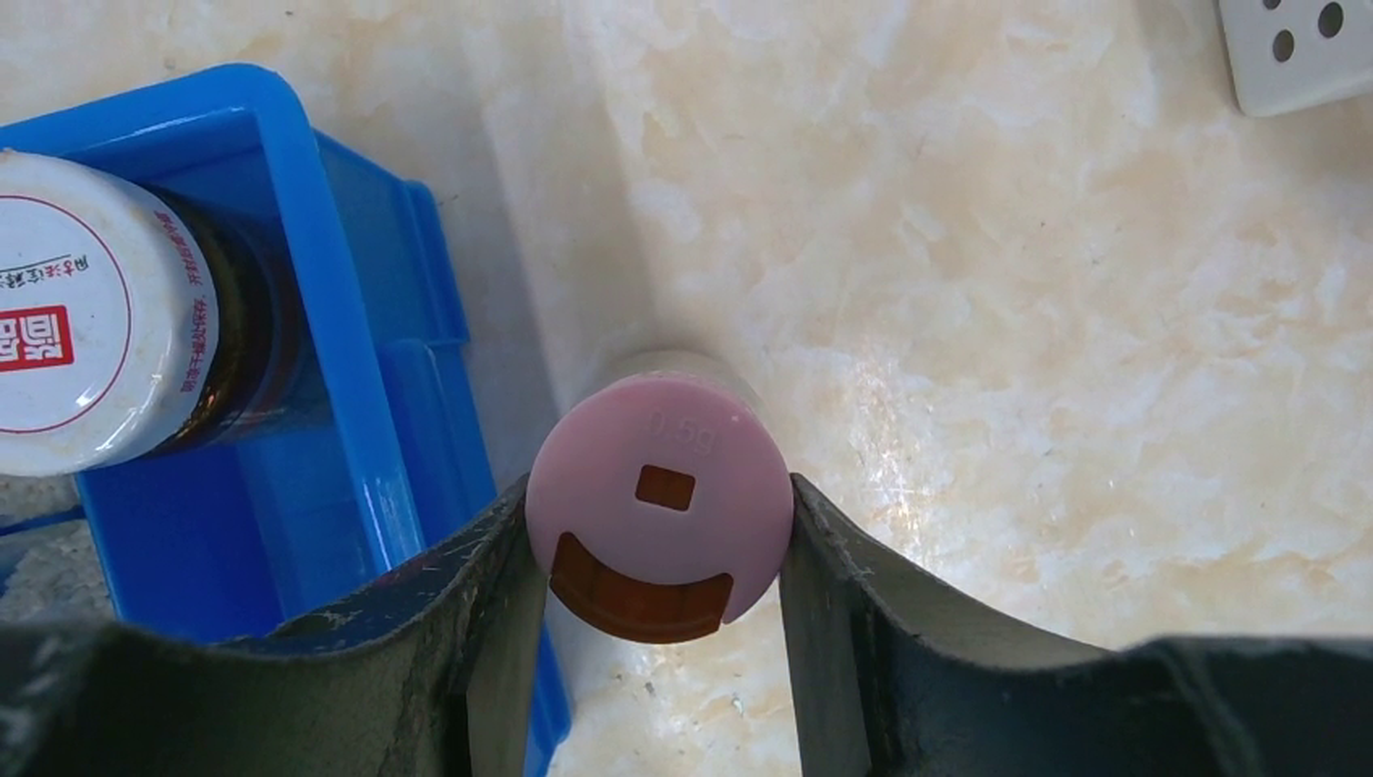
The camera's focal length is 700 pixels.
### How wide does the hand have to open to take the pink-cap bottle? Use a full sentence.
In reality, the pink-cap bottle is 4.7 centimeters wide.

### Distance of the pink-cap bottle located at [661, 502] relative to the white-lid jar located at [81, 316]? Use a full sentence.
The real-world distance between the white-lid jar and the pink-cap bottle is approximately 11.4 centimeters.

